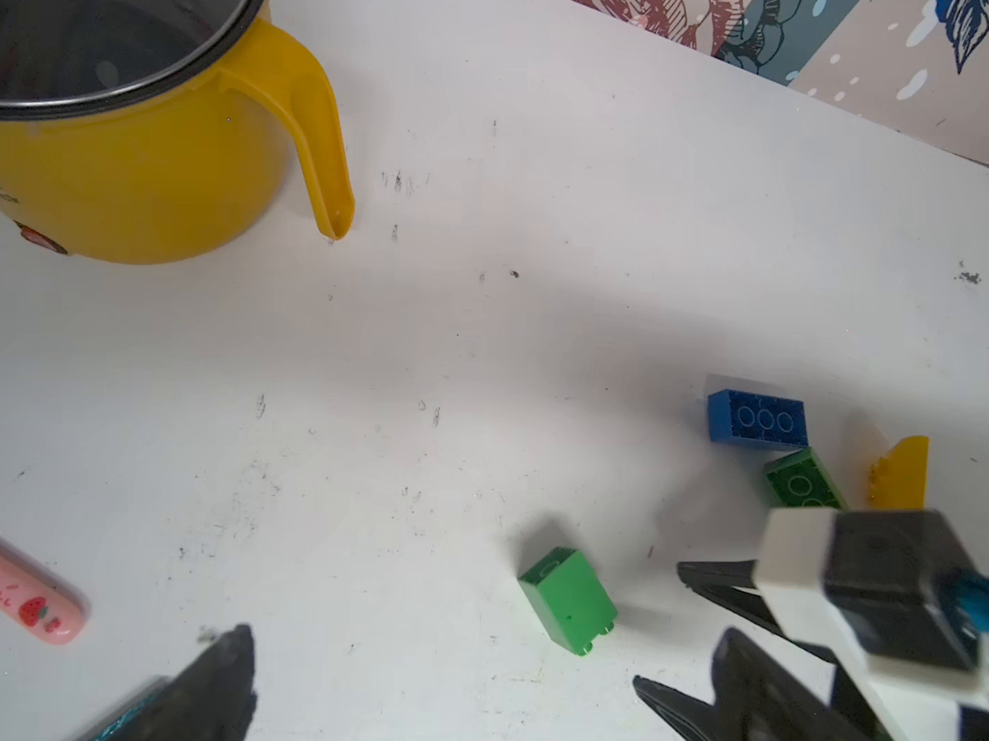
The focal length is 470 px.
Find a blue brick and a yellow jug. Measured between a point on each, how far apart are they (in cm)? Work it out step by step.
Blue brick: at (753, 420), depth ≈ 31.6 cm
Yellow jug: at (129, 172), depth ≈ 18.9 cm
Offset across the image ≈ 34.3 cm
Depth offset = 31.6 - 18.9 = 12.7 cm
Total distance = √(offset across the image² + depth offset²) = √(34.3² + 12.7²) = 36.6 cm
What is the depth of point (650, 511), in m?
0.304
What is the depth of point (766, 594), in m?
0.146
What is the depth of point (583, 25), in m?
0.399
